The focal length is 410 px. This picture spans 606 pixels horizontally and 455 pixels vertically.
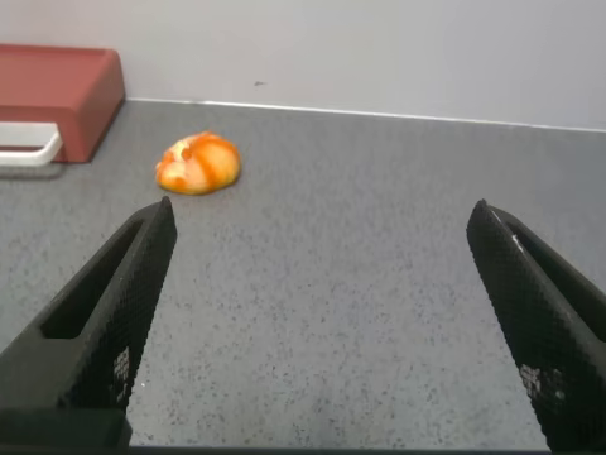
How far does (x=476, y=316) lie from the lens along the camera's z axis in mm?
392

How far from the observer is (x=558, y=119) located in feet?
2.45

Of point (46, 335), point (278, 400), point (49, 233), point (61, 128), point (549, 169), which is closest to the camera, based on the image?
point (46, 335)

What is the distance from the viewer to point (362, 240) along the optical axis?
1.516 ft

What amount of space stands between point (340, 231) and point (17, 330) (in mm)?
324

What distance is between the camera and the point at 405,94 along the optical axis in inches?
27.73

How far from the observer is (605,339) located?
0.08m

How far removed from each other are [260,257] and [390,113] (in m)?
0.42

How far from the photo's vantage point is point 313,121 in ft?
2.23

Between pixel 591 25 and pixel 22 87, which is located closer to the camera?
pixel 22 87

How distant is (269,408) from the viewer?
0.30m

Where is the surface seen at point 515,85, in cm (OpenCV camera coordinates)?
(36.0, -24.0, 70.4)

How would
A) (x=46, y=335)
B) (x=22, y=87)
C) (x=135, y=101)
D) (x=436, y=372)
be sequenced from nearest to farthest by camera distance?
(x=46, y=335) < (x=436, y=372) < (x=22, y=87) < (x=135, y=101)

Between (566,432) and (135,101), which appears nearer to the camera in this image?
(566,432)

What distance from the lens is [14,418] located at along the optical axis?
0.193 ft

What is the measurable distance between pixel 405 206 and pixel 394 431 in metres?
0.29

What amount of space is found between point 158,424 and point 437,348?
9.27 inches

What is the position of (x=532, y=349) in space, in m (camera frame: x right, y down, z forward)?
(0.051, 0.027, 0.091)

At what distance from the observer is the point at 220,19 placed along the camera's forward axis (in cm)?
61.4

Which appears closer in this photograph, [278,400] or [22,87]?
[278,400]

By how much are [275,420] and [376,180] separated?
35.5cm

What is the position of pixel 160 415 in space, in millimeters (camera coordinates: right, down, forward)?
(-104, 137, 292)

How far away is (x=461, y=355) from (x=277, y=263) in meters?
0.19
